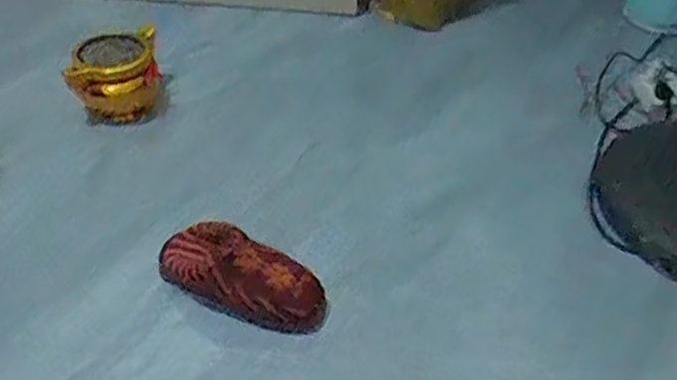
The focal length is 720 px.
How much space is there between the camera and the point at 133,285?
41.32 inches

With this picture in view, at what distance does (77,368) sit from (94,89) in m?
0.576

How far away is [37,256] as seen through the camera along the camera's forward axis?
108.3 cm

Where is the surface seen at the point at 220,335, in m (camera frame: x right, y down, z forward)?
(-0.156, 0.193, 0.954)

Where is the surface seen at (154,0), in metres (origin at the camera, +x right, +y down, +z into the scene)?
(-0.437, -0.451, 1.713)

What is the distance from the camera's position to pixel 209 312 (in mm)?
980

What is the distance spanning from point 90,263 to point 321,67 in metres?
0.748

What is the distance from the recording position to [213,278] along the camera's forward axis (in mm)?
966

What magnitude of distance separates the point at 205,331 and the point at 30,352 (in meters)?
0.227

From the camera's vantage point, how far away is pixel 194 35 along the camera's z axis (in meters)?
1.756

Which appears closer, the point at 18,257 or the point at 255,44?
the point at 18,257

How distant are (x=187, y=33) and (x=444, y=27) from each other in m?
0.617

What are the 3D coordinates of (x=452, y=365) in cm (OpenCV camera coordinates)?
(14.6, 22.4, 92.0)

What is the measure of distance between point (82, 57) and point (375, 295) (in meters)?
0.709

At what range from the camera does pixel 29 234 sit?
3.610ft

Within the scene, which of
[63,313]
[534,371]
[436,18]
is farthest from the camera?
[436,18]

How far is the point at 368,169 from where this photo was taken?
1340 mm

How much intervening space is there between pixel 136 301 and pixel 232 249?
0.529ft

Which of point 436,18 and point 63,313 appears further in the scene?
point 436,18

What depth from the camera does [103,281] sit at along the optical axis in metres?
1.041

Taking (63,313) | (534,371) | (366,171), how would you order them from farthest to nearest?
1. (366,171)
2. (63,313)
3. (534,371)

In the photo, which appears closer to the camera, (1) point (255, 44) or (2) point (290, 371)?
(2) point (290, 371)

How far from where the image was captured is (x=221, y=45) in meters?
1.783
